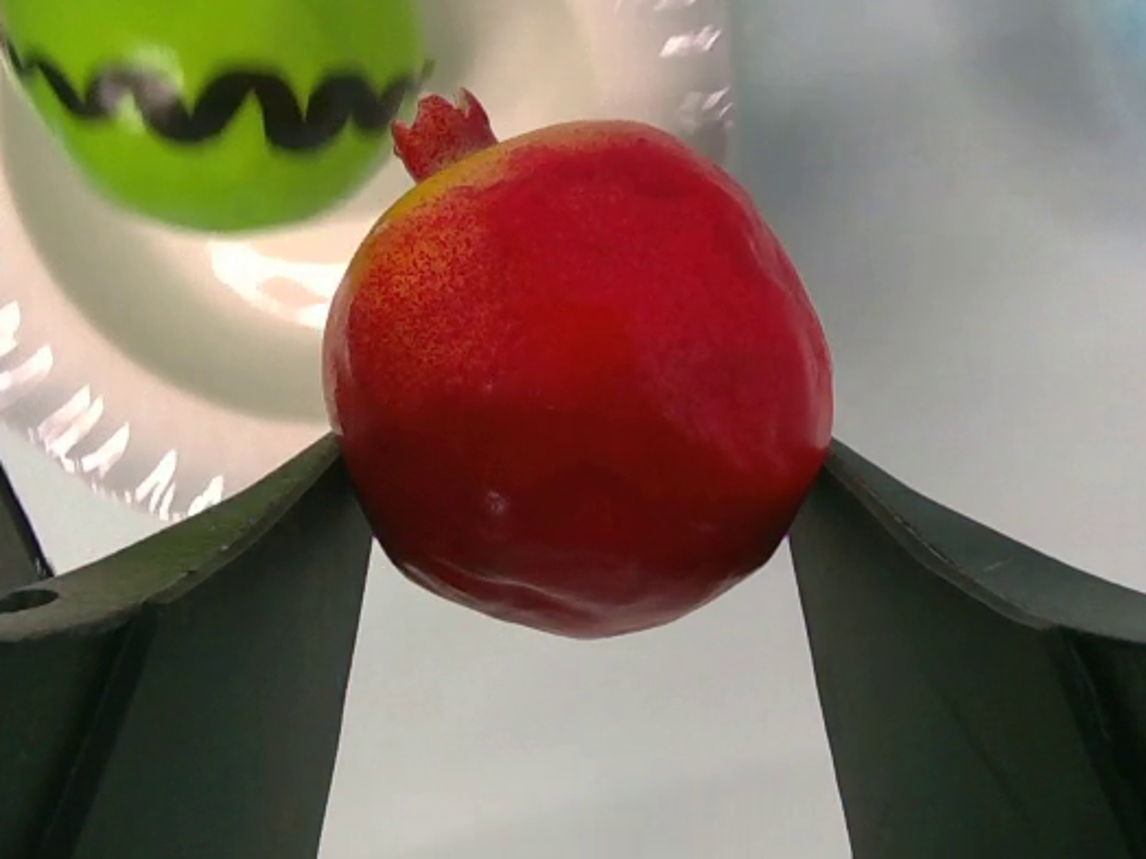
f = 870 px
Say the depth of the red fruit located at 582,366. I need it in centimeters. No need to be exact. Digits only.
11
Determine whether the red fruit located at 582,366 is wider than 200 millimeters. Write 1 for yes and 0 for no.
0
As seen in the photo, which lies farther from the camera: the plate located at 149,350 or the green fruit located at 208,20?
plate
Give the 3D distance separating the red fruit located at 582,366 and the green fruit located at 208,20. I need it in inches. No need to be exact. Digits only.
4
